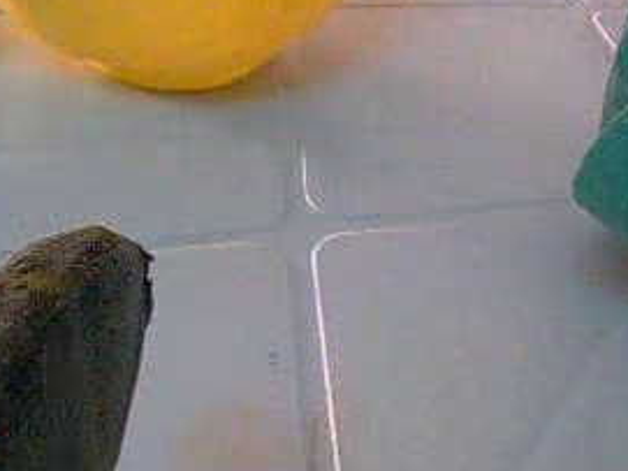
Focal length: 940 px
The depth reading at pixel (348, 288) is 19.2 centimeters.
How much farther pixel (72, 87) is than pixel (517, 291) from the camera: 4.8 centimeters.
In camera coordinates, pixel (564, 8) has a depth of 31.4 centimeters.
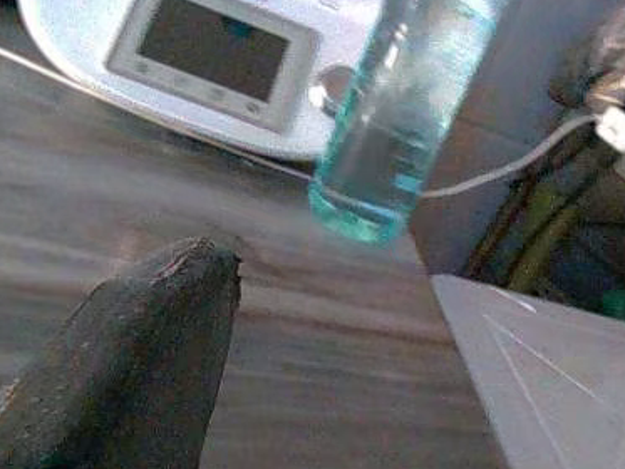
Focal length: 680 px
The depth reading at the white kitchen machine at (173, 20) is 46.0 centimeters.
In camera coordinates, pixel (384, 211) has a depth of 43.6 centimeters.
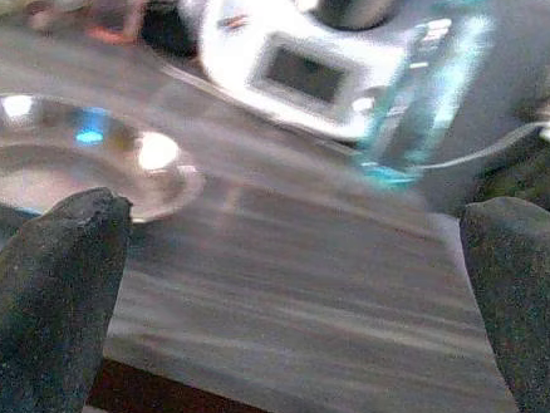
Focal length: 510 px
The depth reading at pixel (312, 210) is 43.2 centimeters.
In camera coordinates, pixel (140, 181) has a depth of 33.6 centimeters.
